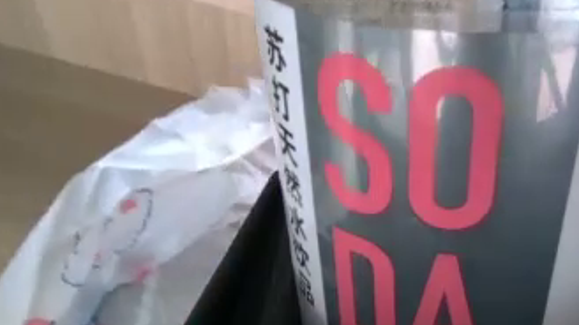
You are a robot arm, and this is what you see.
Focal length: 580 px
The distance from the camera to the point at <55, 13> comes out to six hundred fourteen millimetres.
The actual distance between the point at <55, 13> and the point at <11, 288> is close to three hundred five millimetres.
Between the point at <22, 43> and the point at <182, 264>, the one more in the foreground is the point at <182, 264>.
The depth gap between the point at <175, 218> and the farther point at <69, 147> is one hundred twenty-eight millimetres.
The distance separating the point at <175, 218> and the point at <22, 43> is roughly three hundred thirteen millimetres.
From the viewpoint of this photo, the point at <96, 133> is six hundred fifteen millimetres away.
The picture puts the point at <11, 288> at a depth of four hundred sixteen millimetres.
